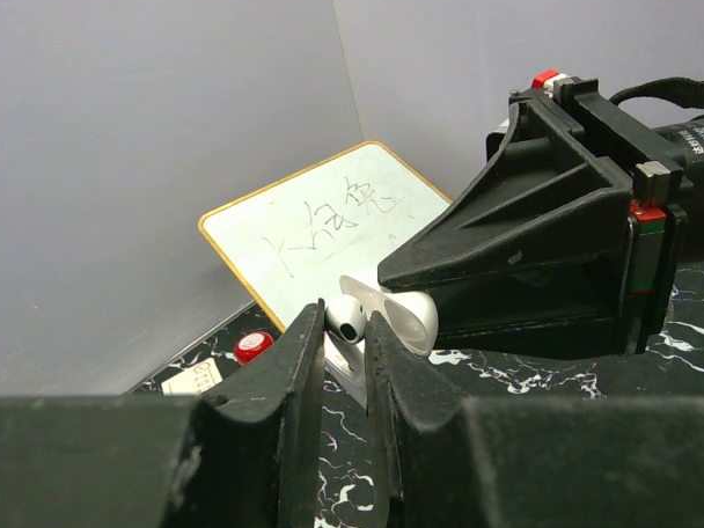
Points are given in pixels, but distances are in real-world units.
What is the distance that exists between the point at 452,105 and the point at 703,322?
0.393 m

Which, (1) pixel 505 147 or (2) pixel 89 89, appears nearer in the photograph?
(1) pixel 505 147

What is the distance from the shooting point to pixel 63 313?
1.591ft

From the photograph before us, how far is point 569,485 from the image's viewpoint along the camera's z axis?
0.030 meters

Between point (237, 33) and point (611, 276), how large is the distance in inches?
22.50

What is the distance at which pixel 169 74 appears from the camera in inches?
20.69

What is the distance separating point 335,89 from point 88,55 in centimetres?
35.5

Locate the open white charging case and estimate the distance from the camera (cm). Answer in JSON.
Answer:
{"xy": [413, 317], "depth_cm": 14.5}

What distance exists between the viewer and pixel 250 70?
60.1 cm

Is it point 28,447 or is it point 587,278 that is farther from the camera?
point 587,278

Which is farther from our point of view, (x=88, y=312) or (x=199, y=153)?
(x=199, y=153)

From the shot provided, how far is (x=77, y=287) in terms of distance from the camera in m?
0.491

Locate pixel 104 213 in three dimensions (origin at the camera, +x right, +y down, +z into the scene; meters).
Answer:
(-0.274, -0.056, 0.500)

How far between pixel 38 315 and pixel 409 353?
0.500m

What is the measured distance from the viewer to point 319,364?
0.358 feet

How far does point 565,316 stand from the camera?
0.523 feet

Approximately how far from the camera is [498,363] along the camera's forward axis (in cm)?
41.1

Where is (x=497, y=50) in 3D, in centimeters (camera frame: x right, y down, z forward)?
(17.6, -25.8, 54.6)
